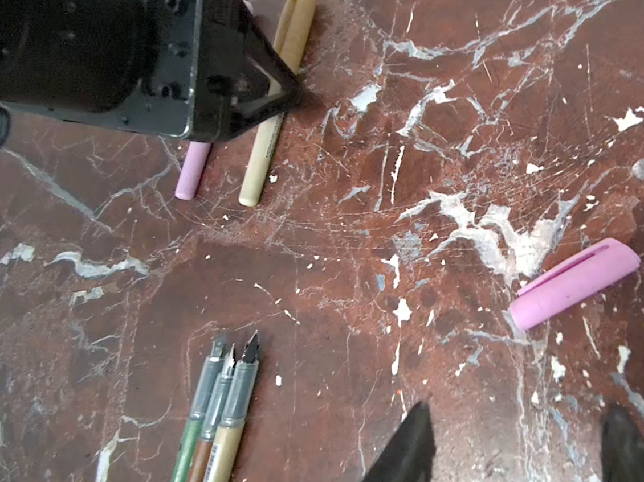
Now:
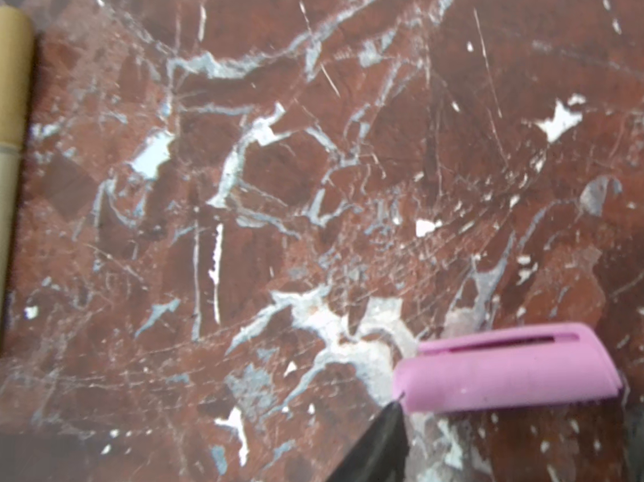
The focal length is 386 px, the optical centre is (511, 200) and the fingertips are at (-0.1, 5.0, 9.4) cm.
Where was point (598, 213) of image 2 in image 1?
[642, 177]
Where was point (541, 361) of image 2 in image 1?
[596, 267]
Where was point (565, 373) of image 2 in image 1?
[607, 272]
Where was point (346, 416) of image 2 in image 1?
[464, 270]
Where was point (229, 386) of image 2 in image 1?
[394, 241]
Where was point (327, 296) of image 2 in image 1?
[464, 198]
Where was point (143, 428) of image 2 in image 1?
[335, 257]
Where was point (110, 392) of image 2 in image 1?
[317, 233]
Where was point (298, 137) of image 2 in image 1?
[461, 102]
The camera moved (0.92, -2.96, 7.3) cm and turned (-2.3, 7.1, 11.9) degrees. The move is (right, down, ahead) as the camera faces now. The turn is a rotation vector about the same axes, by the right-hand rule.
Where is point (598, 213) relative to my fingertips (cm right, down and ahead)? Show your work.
Match in image 1: (642, 177)
Lens distortion: small
Corrected for the turn = (642, 177) rotated by (2.3, -7.1, -11.9) degrees = (583, 142)
Shift in y = 142 − 213 = -71 px
Pixels from centre = 142 − 200 = -58 px
Depth = (focal length × move down − pixels from centre × move ahead) ÷ shift = (386 × (-2.96) − (-58) × 7.3) ÷ (-71) = (-1142.56 − (-423.4)) ÷ (-71) = -719.16 ÷ (-71) = 10.1 cm
Right of the camera = (x − centre x) × depth ÷ focal length = (598 − 511) × 10.1 ÷ 386 = 2.3 cm
Down from the camera = (y − centre y) × depth ÷ focal length = (213 − 200) × 10.1 ÷ 386 = 0.3 cm
Offset = (right, down, depth) − fingertips = (2.3, 0.3, 10.1) − (-0.1, 5.0, 9.4) = (2.4, -4.7, 0.7) cm
Is that point where the fingertips would close? no
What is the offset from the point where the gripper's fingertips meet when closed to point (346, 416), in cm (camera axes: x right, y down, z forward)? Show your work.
Match in image 1: (464, 270)
Lens distortion: small
Corrected for the turn = (464, 270) rotated by (2.3, -7.1, -11.9) degrees = (430, 269)
Shift in y = 269 − 416 = -147 px
Pixels from centre = 269 − 200 = 69 px
Depth = (focal length × move down − pixels from centre × move ahead) ÷ shift = (386 × (-2.96) − 69 × 7.3) ÷ (-147) = (-1142.56 − 503.7) ÷ (-147) = -1646.26 ÷ (-147) = 11.2 cm
Right of the camera ≈ -4.8 cm
Down from the camera ≈ 5.9 cm
Offset = (right, down, depth) − fingertips = (-4.8, 5.9, 11.2) − (-0.1, 5.0, 9.4) = (-4.7, 0.9, 1.8) cm
Is that point where the fingertips would close? maybe
